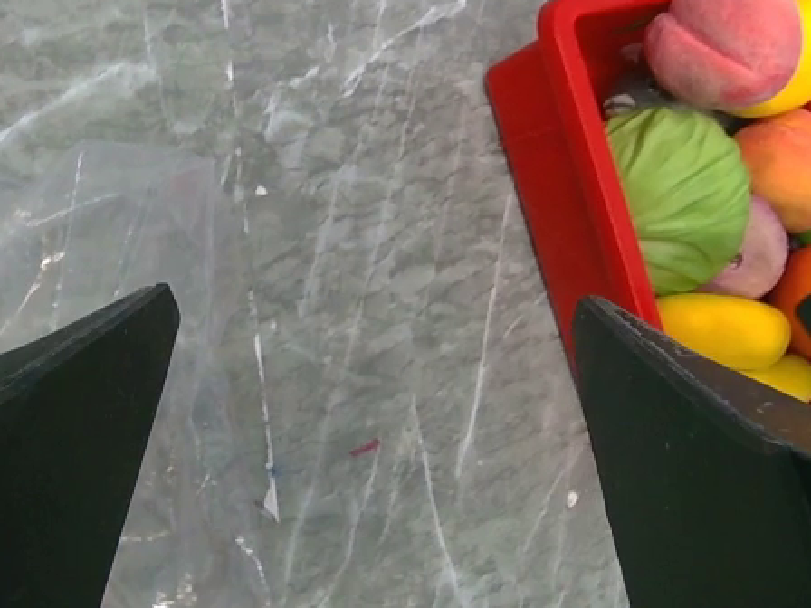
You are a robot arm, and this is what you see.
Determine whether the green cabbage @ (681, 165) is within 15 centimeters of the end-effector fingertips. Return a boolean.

False

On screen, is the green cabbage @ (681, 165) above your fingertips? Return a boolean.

True

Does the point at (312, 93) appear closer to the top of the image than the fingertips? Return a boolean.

True

